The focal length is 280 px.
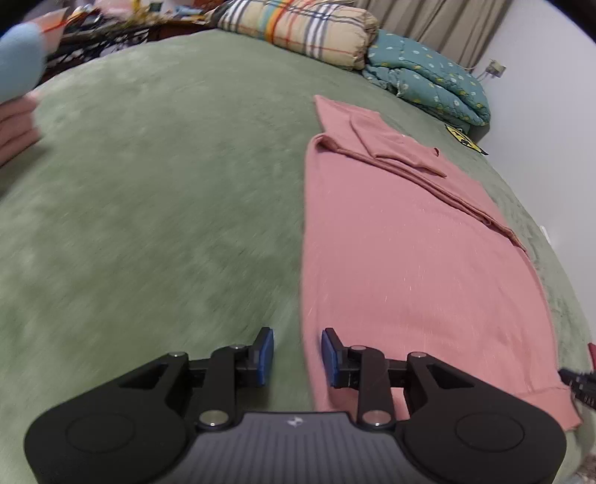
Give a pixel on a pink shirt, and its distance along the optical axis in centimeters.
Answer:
(409, 253), 23.3 centimeters

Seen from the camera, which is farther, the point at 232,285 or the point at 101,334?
the point at 232,285

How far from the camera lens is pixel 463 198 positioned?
0.371 meters

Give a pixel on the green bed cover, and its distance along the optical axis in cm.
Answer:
(148, 205), 17.6 cm

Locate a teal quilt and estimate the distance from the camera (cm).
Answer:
(428, 86), 95.4 cm

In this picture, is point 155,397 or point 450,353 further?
point 450,353

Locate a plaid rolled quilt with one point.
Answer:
[298, 27]

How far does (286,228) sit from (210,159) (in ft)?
0.342

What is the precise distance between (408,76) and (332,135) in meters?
1.061

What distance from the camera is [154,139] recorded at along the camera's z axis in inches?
8.96

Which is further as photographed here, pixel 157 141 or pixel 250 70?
pixel 250 70

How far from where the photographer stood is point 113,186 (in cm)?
17.3

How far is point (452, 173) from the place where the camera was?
1.433 ft

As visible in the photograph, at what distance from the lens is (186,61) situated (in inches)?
16.66

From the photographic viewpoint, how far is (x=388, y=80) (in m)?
0.981

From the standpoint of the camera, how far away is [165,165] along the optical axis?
0.685 feet

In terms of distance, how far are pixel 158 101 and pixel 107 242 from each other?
0.254 meters

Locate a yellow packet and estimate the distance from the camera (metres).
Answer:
[465, 139], 0.959 metres

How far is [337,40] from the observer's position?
866 mm

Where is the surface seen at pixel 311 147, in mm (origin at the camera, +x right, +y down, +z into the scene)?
(17, -133, 277)

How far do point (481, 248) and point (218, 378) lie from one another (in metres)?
0.357

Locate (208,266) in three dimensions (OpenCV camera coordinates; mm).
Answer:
(-53, -4, 164)
